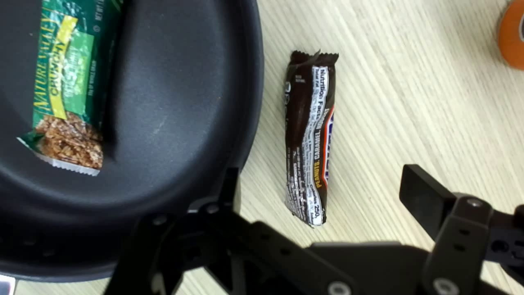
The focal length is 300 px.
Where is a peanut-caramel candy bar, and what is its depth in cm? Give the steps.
Pixel: (309, 135)
Endpoints: (299, 219), (312, 55)
Size in pixels = √((312 - 299)² + (219 - 55)²) = 165 px
Actual size ≈ 11.6 cm
Depth = focal length · actual size / size in pixels = 300 · 11.6 / 165 = 21.1 cm
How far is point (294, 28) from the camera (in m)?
0.204
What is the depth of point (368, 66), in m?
0.211
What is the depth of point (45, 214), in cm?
23.4
